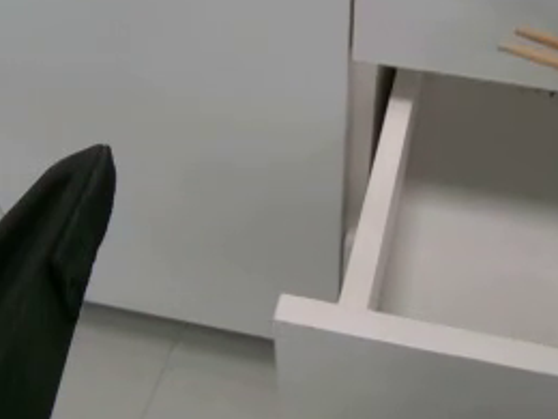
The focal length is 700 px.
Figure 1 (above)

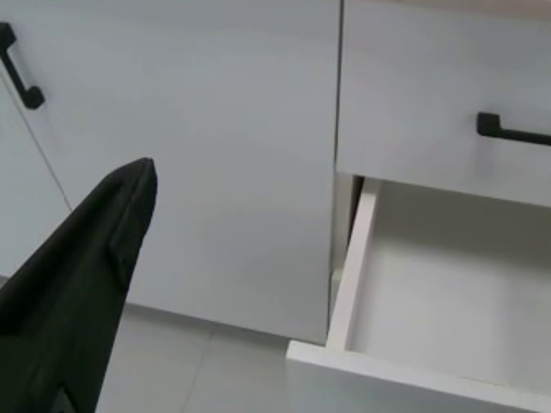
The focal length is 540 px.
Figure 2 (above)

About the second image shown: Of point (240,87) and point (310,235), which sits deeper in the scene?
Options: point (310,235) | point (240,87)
point (310,235)
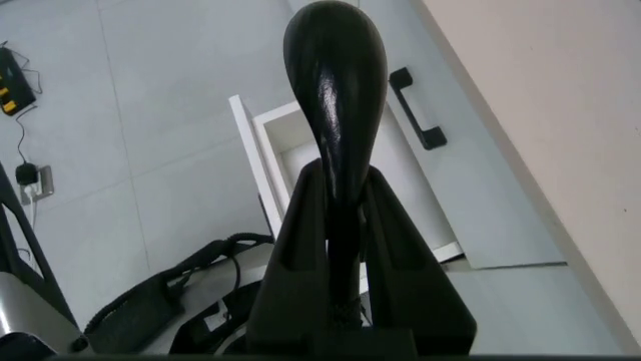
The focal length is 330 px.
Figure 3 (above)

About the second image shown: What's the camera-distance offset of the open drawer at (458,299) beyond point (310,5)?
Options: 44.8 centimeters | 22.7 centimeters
22.7 centimeters
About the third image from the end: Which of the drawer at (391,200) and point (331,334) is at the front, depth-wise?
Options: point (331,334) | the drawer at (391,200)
point (331,334)
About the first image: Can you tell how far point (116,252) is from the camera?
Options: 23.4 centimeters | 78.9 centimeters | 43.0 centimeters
78.9 centimeters
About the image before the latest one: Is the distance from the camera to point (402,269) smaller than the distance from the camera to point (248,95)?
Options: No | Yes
No
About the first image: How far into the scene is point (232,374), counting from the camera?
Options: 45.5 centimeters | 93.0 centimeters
93.0 centimeters
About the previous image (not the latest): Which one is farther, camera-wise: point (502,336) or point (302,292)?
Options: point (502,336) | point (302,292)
point (302,292)
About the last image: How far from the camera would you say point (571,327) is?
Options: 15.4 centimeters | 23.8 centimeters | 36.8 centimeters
23.8 centimeters
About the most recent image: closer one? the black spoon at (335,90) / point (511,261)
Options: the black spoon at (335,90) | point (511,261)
the black spoon at (335,90)
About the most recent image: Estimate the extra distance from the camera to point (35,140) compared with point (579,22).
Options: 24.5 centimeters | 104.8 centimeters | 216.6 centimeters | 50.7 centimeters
104.8 centimeters
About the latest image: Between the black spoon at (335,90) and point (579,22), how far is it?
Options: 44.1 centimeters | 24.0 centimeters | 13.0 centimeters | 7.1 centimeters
24.0 centimeters
